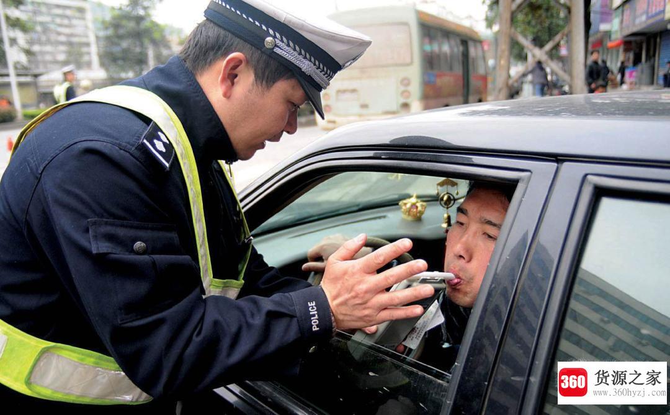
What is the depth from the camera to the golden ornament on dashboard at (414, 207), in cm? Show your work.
Opposite edges: (398, 205), (426, 205)
Actual size across the view ≈ 14.5 cm
Size in pixels = 426 − 398 = 28 px
Focal length ≈ 500 px
Depth = focal length × actual size / size in pixels = 500 × 14.5 / 28 = 258.9 cm
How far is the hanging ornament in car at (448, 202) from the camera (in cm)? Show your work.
Opposite edges: (440, 180), (447, 232)
Actual size across the view ≈ 20.5 cm
Size in pixels = √((447 − 440)² + (232 − 180)²) = 52 px
Depth = focal length × actual size / size in pixels = 500 × 20.5 / 52 = 197.1 cm
